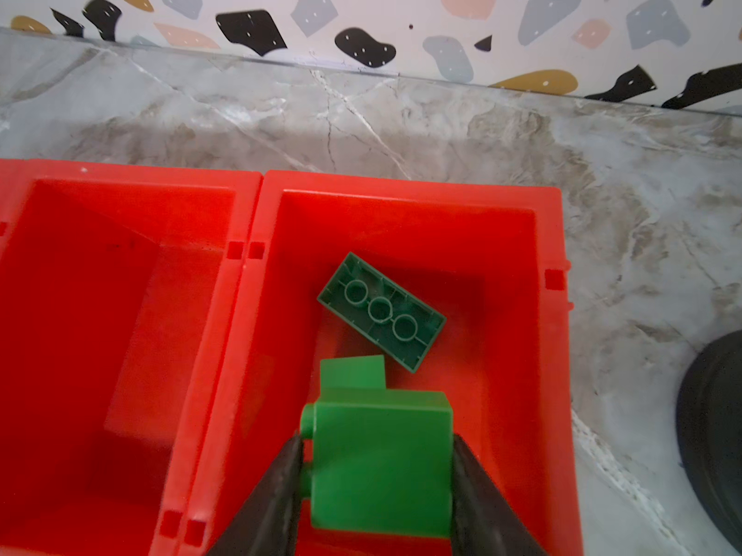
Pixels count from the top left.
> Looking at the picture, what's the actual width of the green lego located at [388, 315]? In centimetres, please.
3.0 centimeters
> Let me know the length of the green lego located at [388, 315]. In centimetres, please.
6.1 centimeters
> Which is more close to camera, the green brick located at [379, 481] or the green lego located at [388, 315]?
the green brick
